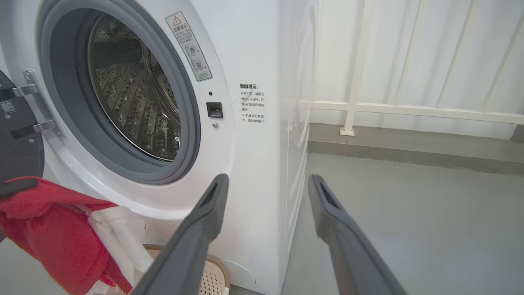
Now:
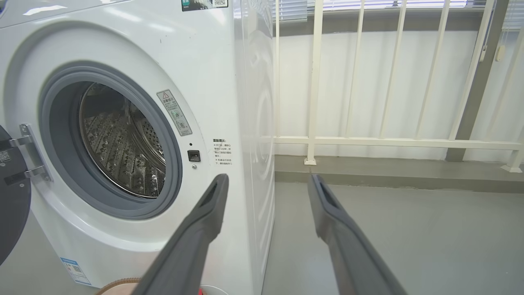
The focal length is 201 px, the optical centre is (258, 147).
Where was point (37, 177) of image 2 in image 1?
[49, 132]
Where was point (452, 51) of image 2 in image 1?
out of view
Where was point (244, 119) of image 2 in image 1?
[286, 57]
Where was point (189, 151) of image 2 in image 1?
[208, 104]
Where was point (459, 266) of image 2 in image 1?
[523, 265]
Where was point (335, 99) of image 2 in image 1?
[386, 58]
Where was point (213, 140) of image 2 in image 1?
[241, 86]
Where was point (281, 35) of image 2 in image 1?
out of view
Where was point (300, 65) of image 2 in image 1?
[346, 14]
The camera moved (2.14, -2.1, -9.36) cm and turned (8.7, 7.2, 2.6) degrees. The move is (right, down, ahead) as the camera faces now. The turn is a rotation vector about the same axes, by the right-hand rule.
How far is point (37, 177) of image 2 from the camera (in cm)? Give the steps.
Match in image 1: (49, 132)
Lens distortion: too large to triangulate
Depth by eye ≈ 43.9 cm
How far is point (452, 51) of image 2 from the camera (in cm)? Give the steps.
Match in image 1: out of view, so can't triangulate
Depth by eye ≈ 93.8 cm
